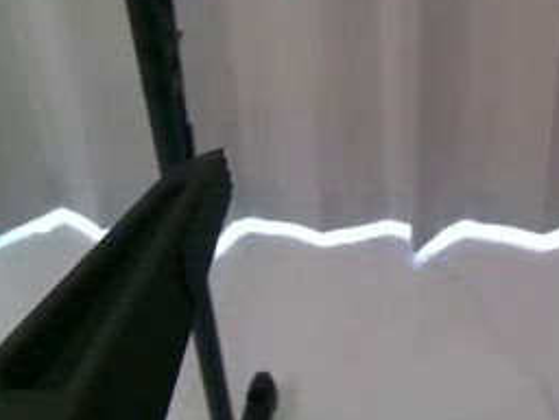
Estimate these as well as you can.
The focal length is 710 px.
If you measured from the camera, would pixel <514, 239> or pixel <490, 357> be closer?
pixel <490, 357>
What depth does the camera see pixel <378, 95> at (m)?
1.26
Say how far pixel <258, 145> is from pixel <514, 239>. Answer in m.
0.51
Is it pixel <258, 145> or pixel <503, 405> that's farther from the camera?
pixel <258, 145>
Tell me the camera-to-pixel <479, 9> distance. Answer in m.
1.14
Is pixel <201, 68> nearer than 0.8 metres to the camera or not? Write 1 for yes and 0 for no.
0
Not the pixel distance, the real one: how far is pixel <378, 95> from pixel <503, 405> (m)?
0.57
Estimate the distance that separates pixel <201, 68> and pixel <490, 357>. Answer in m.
0.68
